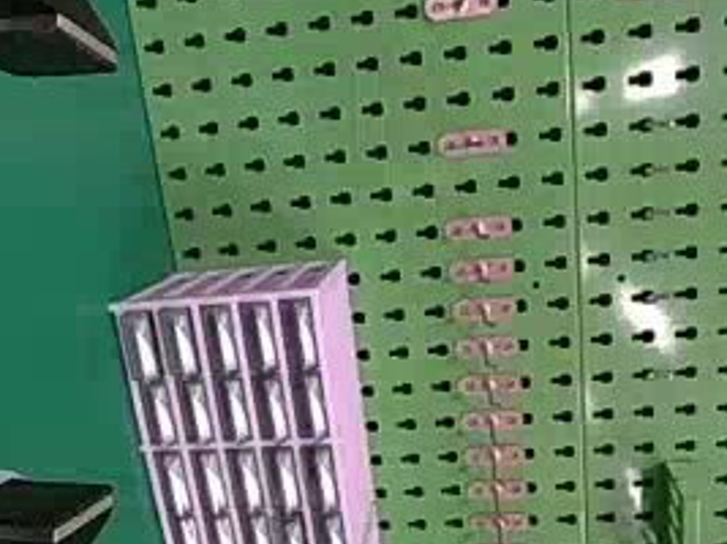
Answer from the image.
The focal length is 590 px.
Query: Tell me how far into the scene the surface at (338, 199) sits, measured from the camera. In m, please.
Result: Somewhere near 0.730 m.
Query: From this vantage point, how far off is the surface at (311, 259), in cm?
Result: The camera is 73.5 cm from the surface at (311, 259).
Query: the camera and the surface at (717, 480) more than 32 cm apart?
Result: Yes
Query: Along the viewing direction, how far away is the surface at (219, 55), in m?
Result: Depth: 0.693 m.
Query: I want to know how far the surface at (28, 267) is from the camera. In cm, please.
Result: I'd estimate 51.1 cm.
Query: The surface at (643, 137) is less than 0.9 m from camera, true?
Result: Yes
